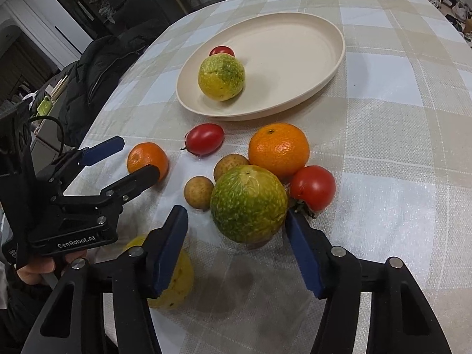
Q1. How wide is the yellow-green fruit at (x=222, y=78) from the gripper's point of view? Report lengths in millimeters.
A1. ~48 millimeters.

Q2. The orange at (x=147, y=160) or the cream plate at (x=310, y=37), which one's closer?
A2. The orange.

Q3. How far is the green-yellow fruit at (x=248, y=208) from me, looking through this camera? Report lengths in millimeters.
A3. ~103 millimeters.

